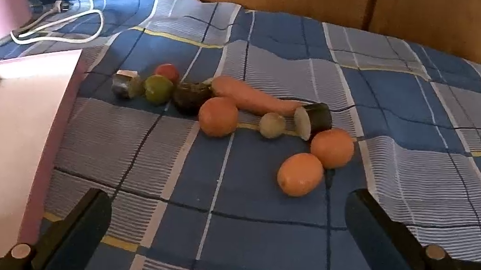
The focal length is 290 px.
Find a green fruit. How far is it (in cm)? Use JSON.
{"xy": [159, 88], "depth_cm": 30.3}
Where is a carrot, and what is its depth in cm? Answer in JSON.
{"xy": [248, 98], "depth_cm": 30.5}
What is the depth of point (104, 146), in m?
0.255
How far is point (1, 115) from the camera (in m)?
0.272
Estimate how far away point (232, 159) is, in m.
0.254
